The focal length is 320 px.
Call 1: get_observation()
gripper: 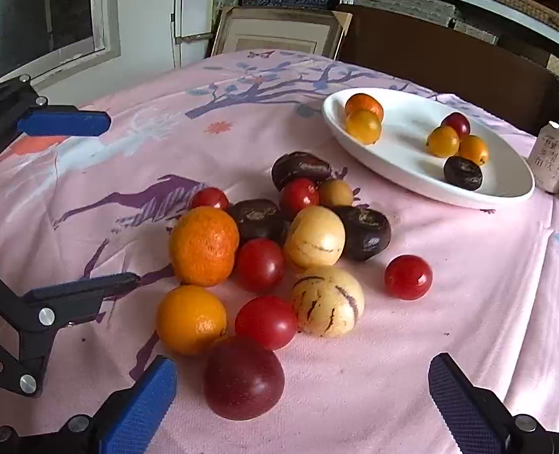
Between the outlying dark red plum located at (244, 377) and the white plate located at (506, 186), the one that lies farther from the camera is the white plate.
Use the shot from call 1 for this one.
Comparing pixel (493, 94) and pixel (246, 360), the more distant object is pixel (493, 94).
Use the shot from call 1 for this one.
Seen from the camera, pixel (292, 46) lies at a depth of 118 centimetres.
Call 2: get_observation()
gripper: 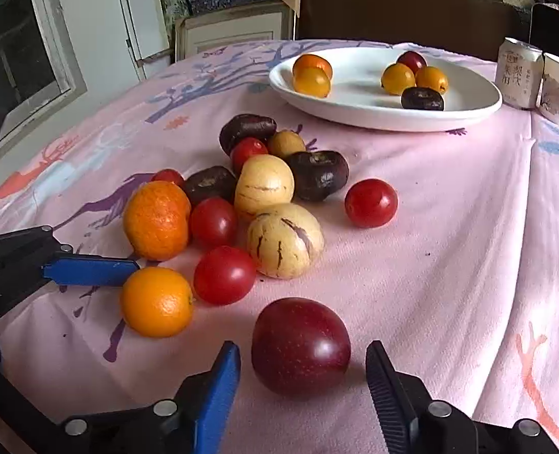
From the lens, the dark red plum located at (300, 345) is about 10 centimetres away.
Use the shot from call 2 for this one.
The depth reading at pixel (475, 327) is 12 centimetres.
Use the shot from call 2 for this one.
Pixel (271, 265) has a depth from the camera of 15 centimetres.
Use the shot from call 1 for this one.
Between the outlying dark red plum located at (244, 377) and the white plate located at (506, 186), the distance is 33 centimetres.
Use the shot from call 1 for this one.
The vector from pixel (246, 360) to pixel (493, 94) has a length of 118 centimetres.
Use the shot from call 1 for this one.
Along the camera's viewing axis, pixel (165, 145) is 32 centimetres out.
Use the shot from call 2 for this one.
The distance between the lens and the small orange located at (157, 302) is 13 centimetres.
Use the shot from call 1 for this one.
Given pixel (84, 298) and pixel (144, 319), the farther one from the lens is pixel (144, 319).
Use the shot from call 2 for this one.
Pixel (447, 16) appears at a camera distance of 80 centimetres.
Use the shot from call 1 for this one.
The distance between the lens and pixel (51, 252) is 20 centimetres.
